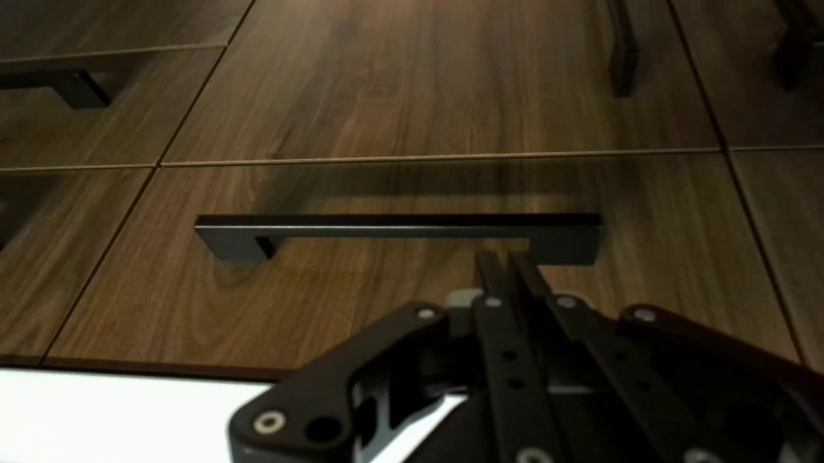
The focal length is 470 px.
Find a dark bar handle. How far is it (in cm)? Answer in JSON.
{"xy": [562, 249], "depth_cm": 23.9}
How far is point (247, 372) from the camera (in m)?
0.240
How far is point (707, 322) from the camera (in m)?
0.220
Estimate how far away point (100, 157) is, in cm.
37.4
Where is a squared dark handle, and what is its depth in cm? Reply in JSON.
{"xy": [73, 82], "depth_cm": 40.9}
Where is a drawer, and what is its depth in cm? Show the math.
Pixel: (358, 79)
Edge pixels: (208, 83), (690, 70)
Span in the image = sqrt((690 - 208)**2 + (83 - 70)**2) = 482 px
Physical span ~ 38.4 cm
Distance from the camera = focal length * physical span / span in the image = 470 * 38.4 / 482 = 37.4 cm
